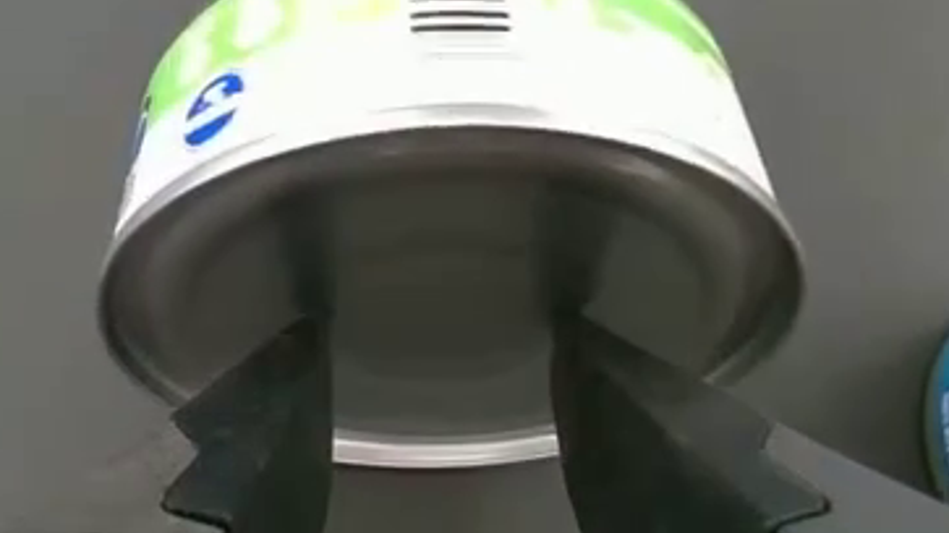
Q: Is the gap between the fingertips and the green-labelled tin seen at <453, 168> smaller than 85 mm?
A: Yes
